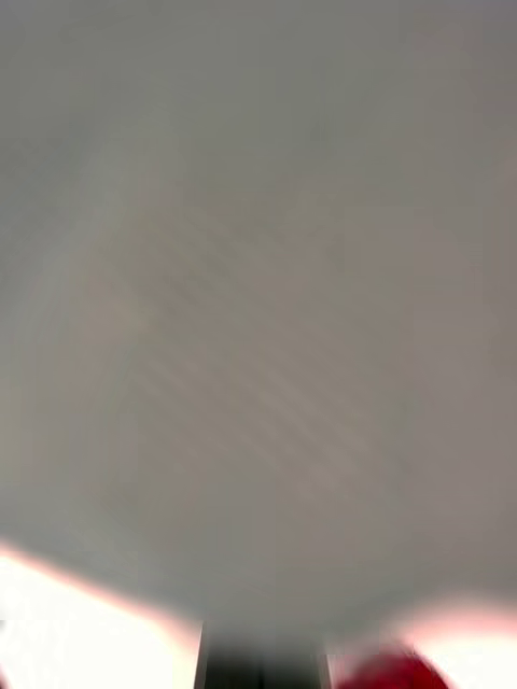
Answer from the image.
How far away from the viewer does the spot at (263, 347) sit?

around 11.9 in

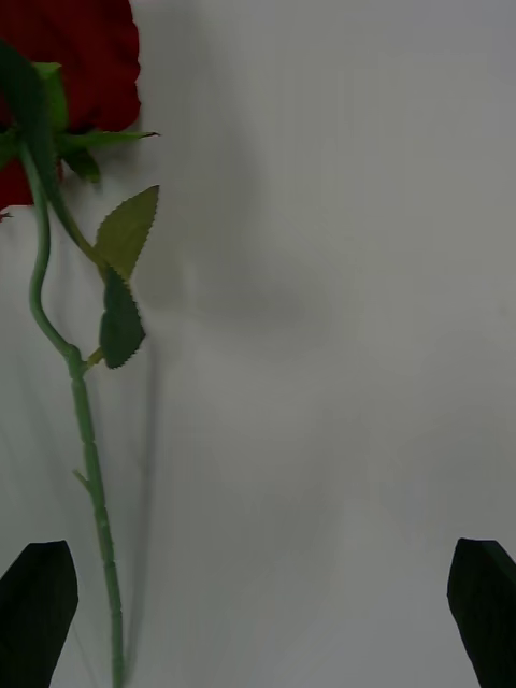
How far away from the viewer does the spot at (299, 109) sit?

around 6.6 in

